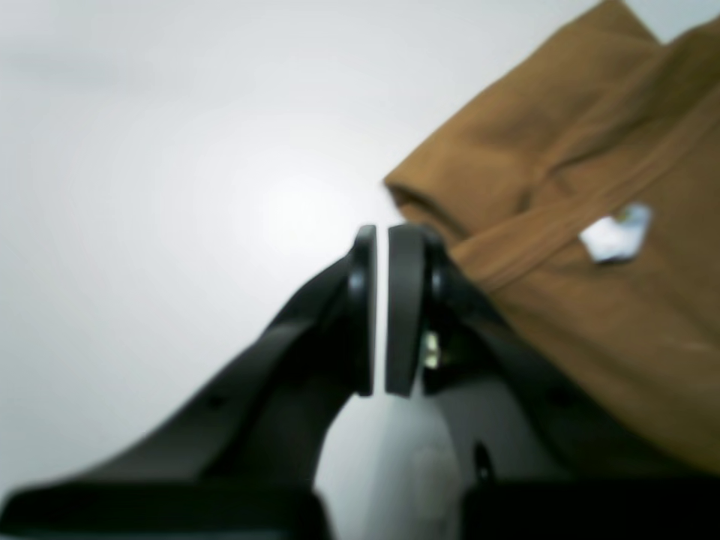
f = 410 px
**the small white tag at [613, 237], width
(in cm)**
1.8 cm

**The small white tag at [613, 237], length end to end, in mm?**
26 mm

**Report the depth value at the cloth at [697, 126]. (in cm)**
16.5 cm

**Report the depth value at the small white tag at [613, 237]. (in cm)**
15.7 cm

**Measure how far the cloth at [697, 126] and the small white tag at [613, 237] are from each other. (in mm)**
61 mm

